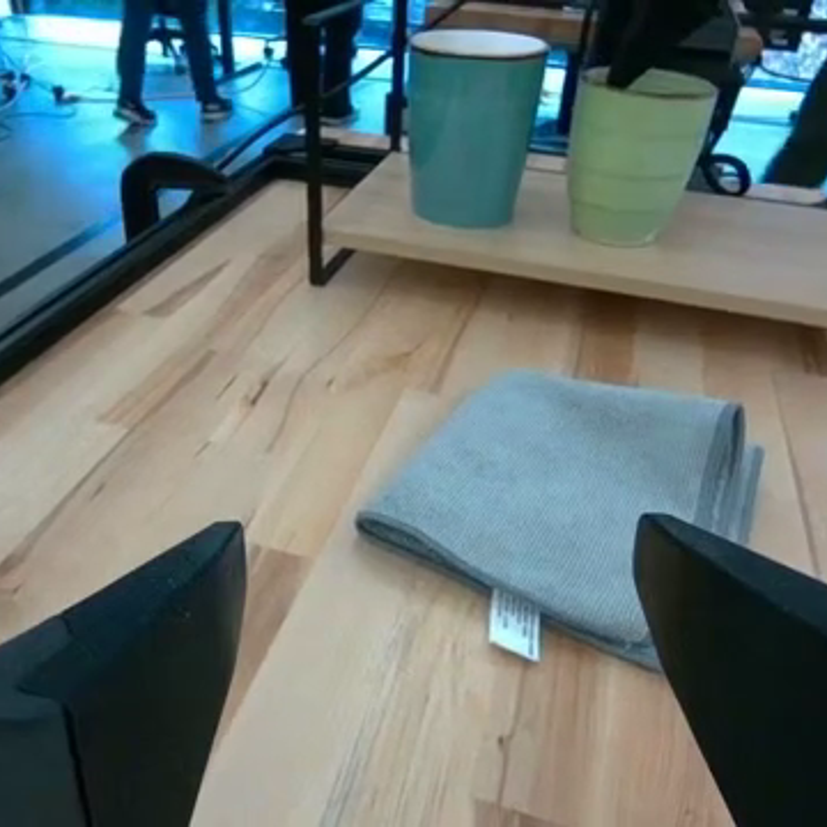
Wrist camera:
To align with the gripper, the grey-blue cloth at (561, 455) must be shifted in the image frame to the left.
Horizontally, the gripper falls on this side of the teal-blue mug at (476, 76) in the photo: left
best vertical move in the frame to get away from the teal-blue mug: down
